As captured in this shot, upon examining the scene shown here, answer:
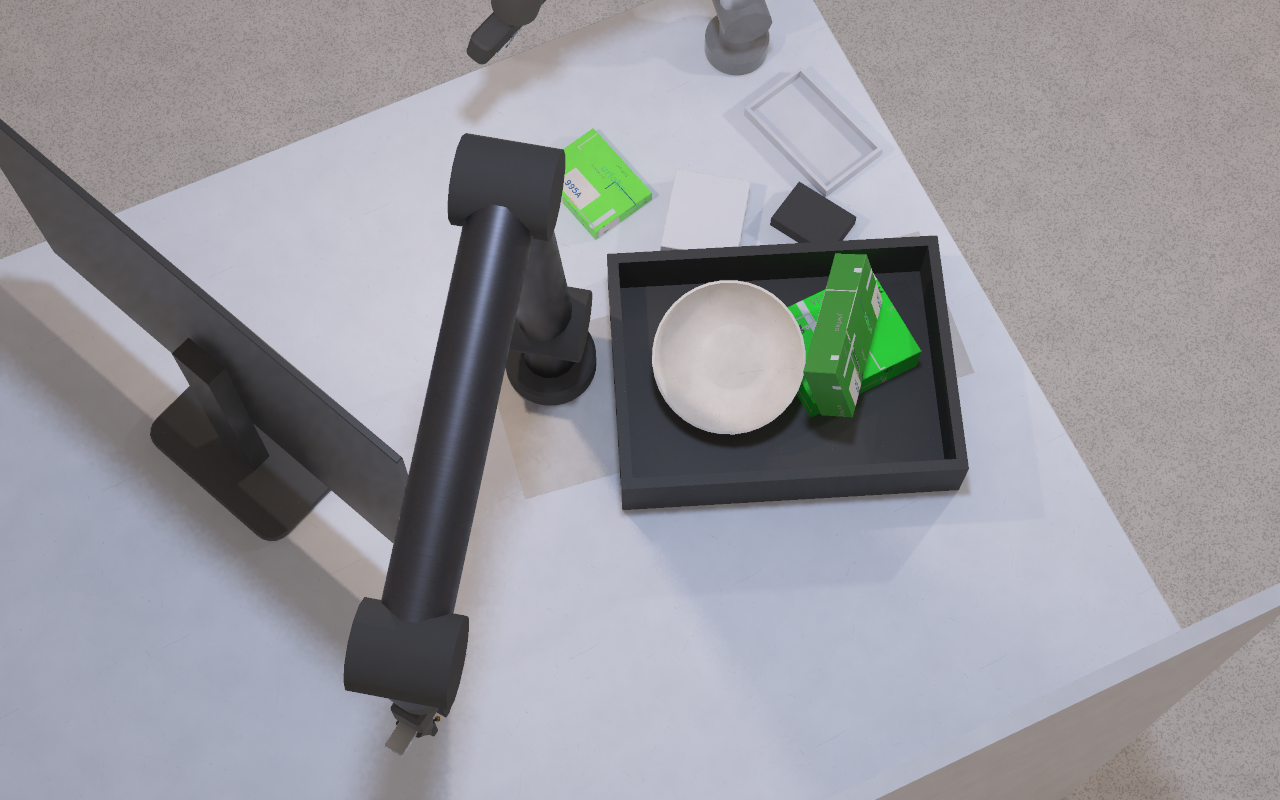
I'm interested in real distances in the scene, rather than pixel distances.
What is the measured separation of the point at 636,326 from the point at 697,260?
11.4 centimetres

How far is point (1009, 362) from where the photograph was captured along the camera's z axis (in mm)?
2345

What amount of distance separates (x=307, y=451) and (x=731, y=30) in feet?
2.52

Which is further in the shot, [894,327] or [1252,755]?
[1252,755]

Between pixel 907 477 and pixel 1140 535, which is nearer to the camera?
pixel 907 477

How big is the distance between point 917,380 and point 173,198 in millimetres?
956

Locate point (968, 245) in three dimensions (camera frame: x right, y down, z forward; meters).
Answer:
(0.565, -0.266, 3.313)

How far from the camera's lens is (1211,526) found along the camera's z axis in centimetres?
312.7

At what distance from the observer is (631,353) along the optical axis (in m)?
2.34

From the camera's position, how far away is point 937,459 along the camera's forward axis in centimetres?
229.5

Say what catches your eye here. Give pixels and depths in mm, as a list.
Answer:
- box (705, 211): 2384 mm
- bowl (728, 357): 2306 mm

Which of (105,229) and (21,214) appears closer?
(105,229)

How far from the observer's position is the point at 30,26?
11.381ft

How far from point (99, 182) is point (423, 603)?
1.93 meters

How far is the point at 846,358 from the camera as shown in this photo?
2188mm

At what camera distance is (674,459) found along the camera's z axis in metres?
2.29

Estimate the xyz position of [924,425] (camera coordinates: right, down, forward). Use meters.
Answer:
(0.342, 0.031, 2.311)

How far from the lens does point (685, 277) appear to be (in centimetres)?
236.0
